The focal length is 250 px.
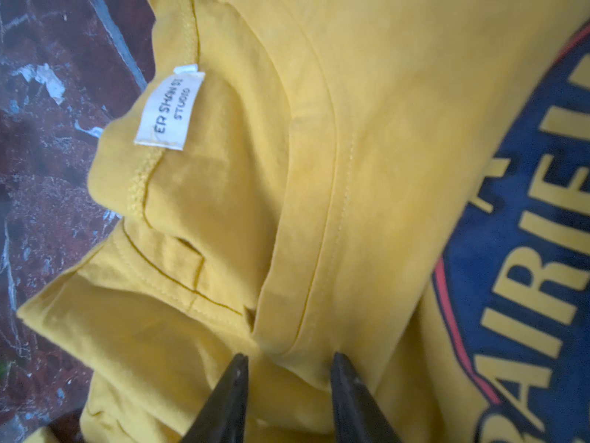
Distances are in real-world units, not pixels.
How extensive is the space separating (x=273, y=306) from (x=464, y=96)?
3.71 inches

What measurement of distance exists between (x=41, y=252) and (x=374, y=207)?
0.194 meters

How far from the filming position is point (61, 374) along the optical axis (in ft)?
0.464

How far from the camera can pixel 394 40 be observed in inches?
3.44

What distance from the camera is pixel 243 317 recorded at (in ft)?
0.327

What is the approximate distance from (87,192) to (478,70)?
0.187 meters

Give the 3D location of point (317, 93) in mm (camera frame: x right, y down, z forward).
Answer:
(8, -45, 95)

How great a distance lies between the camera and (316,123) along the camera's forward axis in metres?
0.094

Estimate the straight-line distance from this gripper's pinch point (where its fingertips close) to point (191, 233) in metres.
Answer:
0.059

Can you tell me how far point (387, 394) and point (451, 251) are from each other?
0.170 feet

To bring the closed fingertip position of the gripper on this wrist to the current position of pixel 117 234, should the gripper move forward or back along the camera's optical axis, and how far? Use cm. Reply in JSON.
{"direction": "forward", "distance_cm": 2.4}

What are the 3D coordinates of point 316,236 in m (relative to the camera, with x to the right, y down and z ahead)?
(0.008, 0.005, 0.093)

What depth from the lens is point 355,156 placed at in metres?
0.090

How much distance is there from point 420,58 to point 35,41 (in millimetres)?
223

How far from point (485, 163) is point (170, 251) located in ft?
0.402

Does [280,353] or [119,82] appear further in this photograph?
[119,82]

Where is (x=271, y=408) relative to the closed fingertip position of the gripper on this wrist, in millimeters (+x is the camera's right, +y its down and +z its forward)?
(-5, 18, 3)

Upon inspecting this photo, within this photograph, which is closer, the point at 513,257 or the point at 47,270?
the point at 513,257

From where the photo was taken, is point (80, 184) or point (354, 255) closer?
point (354, 255)

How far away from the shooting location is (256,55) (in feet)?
0.336

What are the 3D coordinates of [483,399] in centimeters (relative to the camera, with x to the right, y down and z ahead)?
(5.9, 5.2, 7.9)

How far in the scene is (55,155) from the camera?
5.74 inches

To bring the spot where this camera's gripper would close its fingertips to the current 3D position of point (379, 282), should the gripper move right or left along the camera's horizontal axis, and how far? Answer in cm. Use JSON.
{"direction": "right", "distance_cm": 3.4}

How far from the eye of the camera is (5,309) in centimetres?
15.8

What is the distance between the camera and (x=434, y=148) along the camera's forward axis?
0.278 feet
